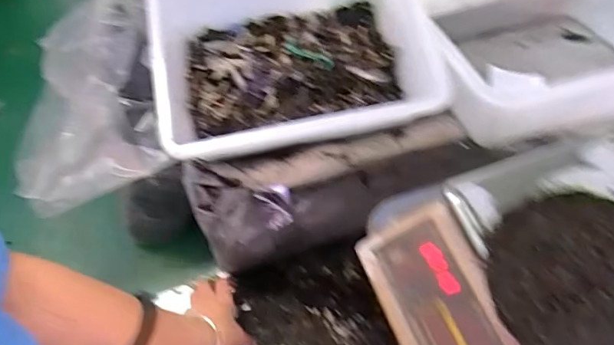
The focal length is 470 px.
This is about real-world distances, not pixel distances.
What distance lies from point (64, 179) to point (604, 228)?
3.422 feet

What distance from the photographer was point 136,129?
1.06 metres

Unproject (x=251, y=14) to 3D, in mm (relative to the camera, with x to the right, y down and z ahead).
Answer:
(-87, -241, 695)

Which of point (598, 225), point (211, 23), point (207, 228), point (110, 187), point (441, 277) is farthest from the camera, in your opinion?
point (110, 187)

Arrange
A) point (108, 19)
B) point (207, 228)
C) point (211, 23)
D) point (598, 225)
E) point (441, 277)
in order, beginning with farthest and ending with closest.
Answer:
point (108, 19)
point (211, 23)
point (207, 228)
point (441, 277)
point (598, 225)

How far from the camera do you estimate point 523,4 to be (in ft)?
2.52

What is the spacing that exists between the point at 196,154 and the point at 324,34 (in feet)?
0.93

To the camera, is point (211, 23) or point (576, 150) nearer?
point (576, 150)

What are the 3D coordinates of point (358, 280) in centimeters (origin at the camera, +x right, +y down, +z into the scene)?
(7.1, 15.8, 69.4)

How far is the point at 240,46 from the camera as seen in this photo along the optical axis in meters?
0.68

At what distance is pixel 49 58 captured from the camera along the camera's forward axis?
4.735 ft

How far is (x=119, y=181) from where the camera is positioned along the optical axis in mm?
1054

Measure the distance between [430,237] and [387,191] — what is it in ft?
0.51

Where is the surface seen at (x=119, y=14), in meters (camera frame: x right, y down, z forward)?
(-0.513, -0.429, 1.217)

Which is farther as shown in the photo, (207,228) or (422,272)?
(207,228)

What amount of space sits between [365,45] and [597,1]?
0.38 m

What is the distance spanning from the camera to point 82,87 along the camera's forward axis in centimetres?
108.5

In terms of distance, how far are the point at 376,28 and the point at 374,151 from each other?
19.1 centimetres

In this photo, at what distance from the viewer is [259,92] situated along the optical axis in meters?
0.65

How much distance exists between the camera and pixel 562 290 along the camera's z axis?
0.44 metres

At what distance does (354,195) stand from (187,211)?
2.147 ft

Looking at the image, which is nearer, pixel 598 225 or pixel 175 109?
pixel 598 225

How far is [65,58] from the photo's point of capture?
4.627 ft
